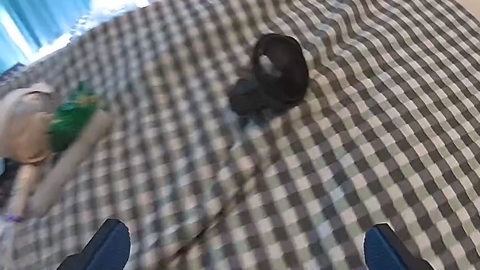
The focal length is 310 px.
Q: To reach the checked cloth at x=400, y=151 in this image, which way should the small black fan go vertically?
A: Down
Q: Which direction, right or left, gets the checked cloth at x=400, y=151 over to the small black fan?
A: Left
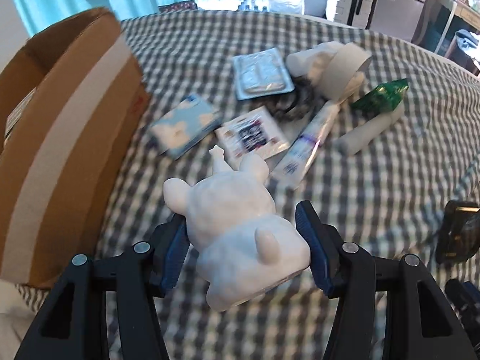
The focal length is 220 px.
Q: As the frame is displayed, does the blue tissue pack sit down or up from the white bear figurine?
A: Up
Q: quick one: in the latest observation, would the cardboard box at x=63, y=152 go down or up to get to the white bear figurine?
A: Down
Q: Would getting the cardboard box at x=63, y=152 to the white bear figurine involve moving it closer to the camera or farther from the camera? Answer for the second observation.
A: Closer
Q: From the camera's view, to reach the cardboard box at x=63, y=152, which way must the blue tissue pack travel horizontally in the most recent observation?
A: Left
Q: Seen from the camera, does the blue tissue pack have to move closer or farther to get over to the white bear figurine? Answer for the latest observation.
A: Closer
